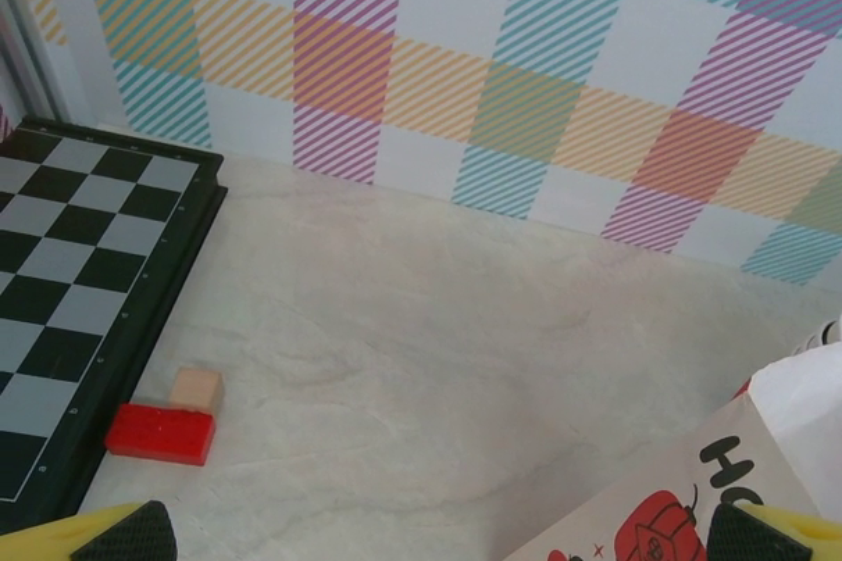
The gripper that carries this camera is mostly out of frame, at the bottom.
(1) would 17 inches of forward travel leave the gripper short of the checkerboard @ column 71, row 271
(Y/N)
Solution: N
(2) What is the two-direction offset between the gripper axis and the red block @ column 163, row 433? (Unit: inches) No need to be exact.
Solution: 7 to the left, then 6 down
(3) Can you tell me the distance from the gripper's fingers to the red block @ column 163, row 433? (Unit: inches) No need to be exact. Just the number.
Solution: 13
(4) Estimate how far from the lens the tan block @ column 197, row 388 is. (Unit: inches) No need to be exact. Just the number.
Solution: 15
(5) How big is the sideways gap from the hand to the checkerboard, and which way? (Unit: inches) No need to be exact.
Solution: 11 to the left
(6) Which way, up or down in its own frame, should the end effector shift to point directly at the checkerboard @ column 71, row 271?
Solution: down
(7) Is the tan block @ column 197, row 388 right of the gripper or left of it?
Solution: left
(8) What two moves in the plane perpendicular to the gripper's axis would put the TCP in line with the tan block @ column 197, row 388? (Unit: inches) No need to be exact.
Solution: 7 to the left, then 5 down
